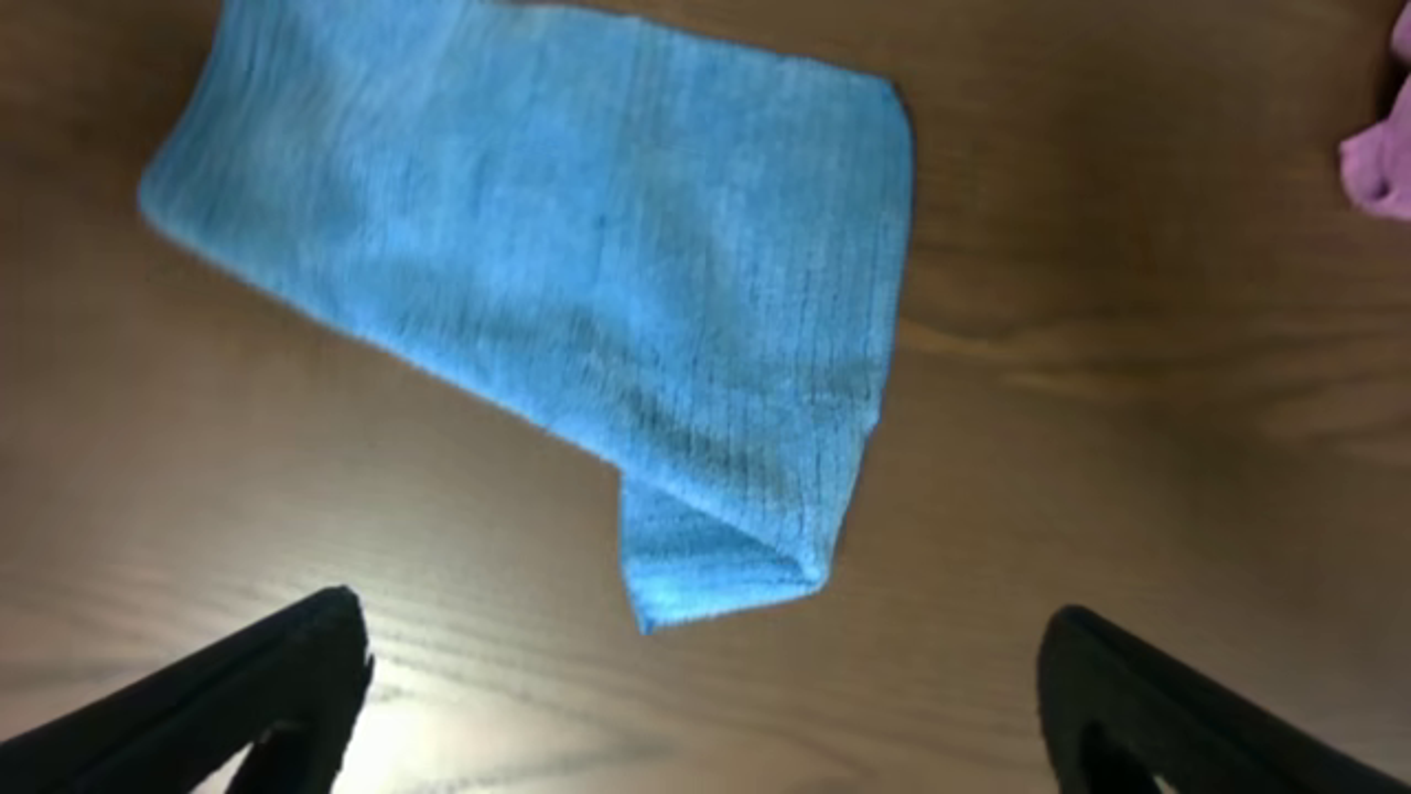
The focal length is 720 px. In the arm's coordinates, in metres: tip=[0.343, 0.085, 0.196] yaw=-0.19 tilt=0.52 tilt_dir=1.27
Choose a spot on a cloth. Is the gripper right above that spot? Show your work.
Cloth: pixel (569, 197)
Spot straight below the gripper: (671, 523)
Gap right in the picture: about -0.042 m
Gap up in the picture: about 0.129 m
Picture right, in the arm's axes = (cos(yaw), sin(yaw)) = (cos(-0.19), sin(-0.19)) = (0.982, -0.189)
Picture up, in the arm's axes = (-sin(yaw), cos(yaw)) = (0.189, 0.982)
Move = gap right * picture right + gap up * picture up = -0.042 * (0.982, -0.189) + 0.129 * (0.189, 0.982) = (-0.017, 0.135) m
New position = tip + move = (0.343, 0.085) + (-0.017, 0.135) = (0.326, 0.220) m
Distance to move = sqrt((-0.017)^2 + 0.135^2) = 0.136 m
Lined up (within 0.02 m)? 0.136 >= 0.02, so no
